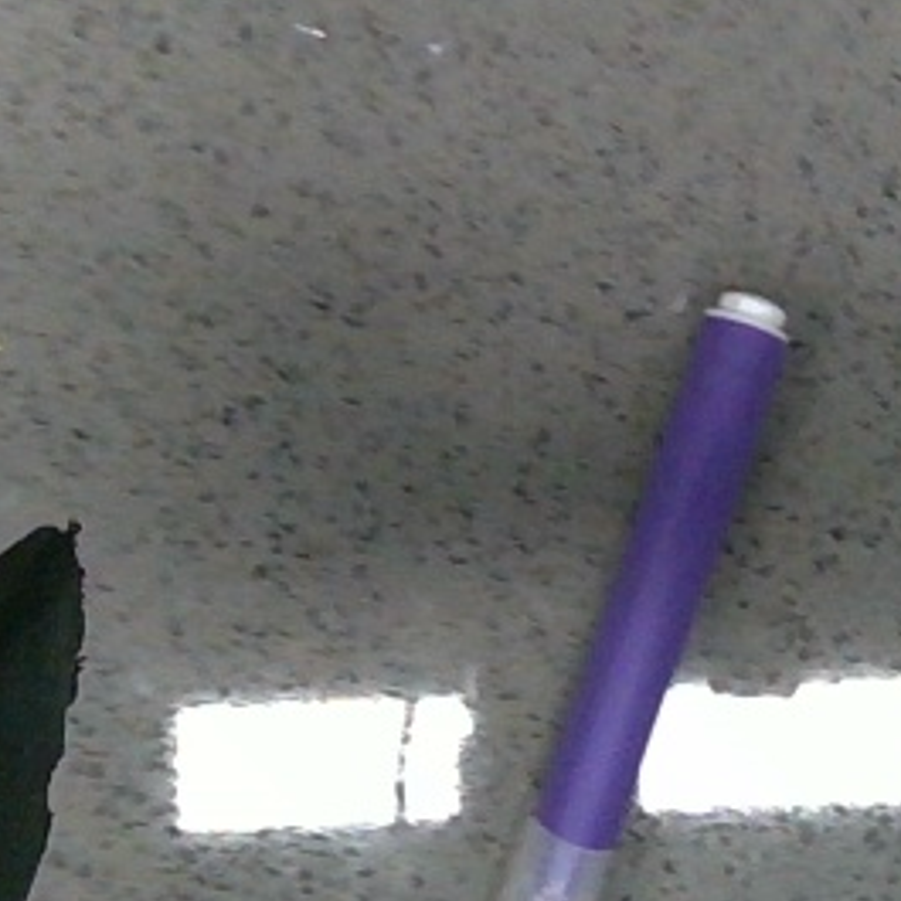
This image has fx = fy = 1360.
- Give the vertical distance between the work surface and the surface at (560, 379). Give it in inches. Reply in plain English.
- Its height is 0.0 inches.
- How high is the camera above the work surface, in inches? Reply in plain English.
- The camera is at 9.7 inches.
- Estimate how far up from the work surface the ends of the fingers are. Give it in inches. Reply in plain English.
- The tips are 5.6 inches up.
